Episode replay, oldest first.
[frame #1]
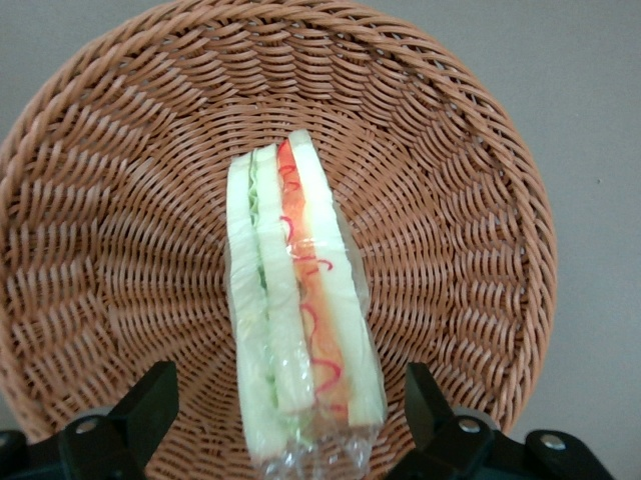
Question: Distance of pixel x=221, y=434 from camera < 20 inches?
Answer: Yes.

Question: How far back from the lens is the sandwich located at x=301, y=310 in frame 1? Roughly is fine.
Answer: 6 inches.

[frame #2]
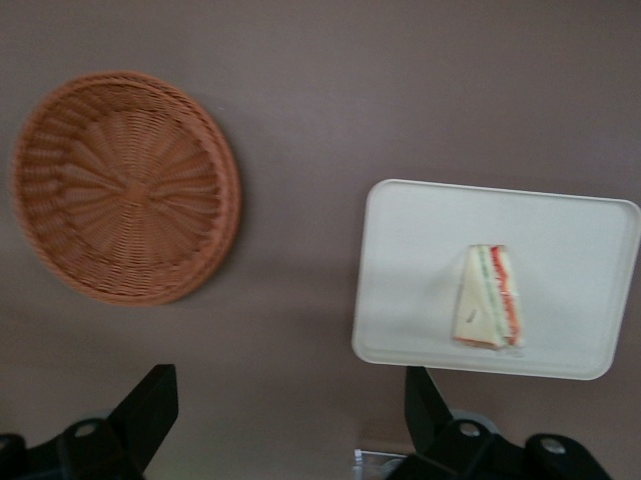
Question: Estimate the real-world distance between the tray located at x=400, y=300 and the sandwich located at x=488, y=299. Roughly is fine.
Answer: 5 inches.

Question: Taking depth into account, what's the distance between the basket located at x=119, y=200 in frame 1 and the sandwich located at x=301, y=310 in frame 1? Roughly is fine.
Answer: 6 inches.

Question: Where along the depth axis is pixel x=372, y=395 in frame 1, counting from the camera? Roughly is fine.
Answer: 5 inches.

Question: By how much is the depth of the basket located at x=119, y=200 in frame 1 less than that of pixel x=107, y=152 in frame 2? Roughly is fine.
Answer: 11 inches.

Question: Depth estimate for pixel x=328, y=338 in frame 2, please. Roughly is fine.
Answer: 22 inches.

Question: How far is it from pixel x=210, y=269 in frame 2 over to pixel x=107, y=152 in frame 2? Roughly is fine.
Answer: 8 inches.

